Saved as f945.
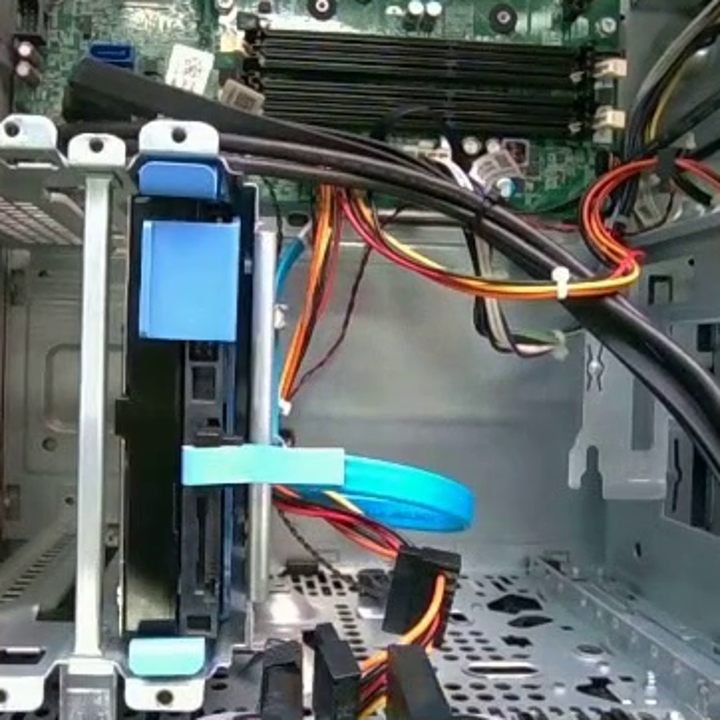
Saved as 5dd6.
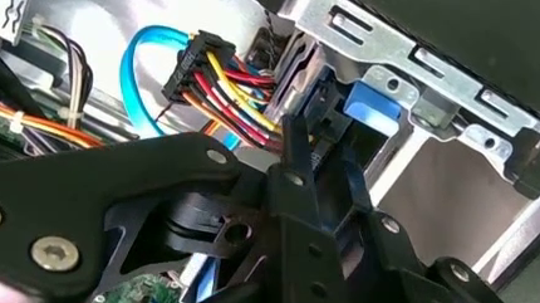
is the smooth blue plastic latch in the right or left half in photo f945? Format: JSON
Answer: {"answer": "left"}
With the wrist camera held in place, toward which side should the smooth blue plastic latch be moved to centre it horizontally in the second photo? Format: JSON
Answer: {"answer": "left"}
